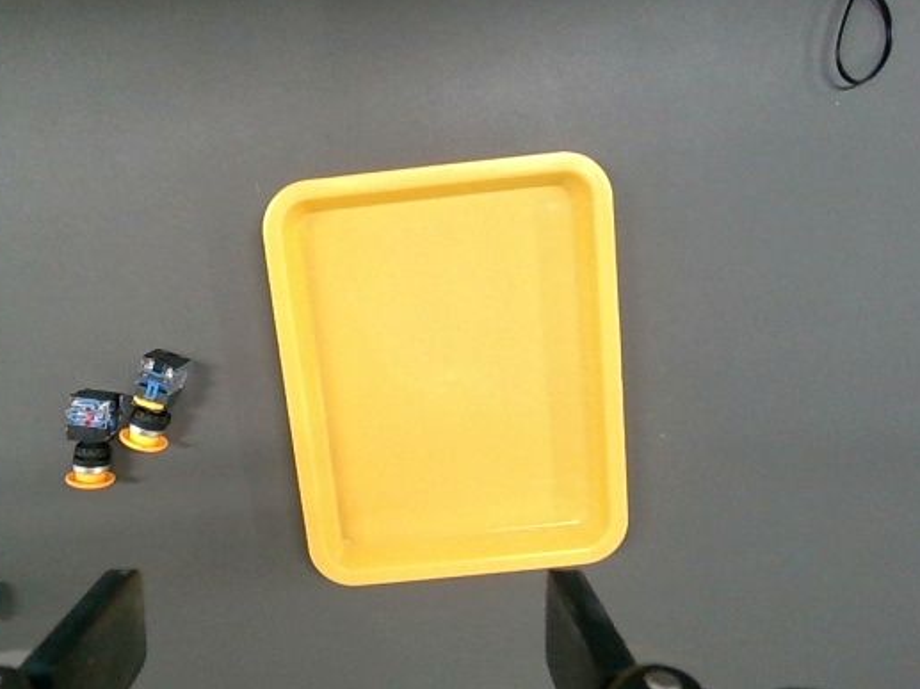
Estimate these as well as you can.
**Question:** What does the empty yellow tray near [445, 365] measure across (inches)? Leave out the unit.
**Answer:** 10.6

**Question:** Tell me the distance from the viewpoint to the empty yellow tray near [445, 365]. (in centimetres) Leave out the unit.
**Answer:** 57.2

